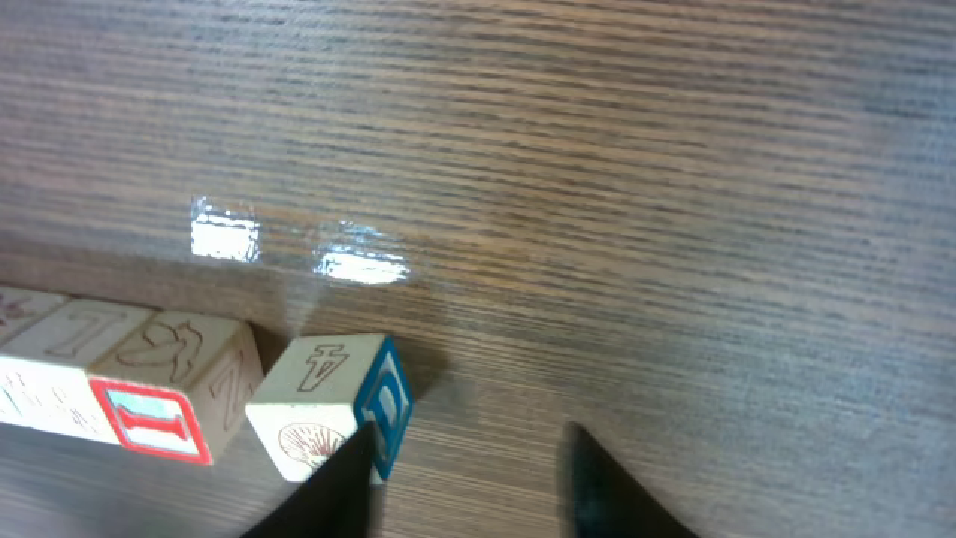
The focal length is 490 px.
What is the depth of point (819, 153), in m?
0.094
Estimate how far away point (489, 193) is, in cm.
11.0
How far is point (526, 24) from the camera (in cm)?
9.1
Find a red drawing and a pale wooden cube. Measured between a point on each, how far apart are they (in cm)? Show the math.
Red drawing: pixel (326, 357), depth ≈ 13.0 cm
Pale wooden cube: pixel (333, 387), depth ≈ 11.9 cm
Difference in the image plane ≈ 0.7 cm
Depth difference = 13.0 - 11.9 = 1.1 cm
Distance = sqrt(difference in the image plane^2 + depth difference^2) = sqrt(0.7^2 + 1.1^2) = 1.3 cm
